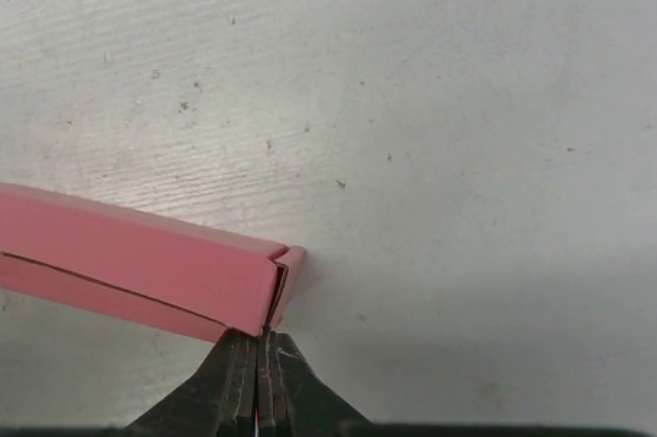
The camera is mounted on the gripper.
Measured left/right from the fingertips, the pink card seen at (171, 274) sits 1.9 cm left.
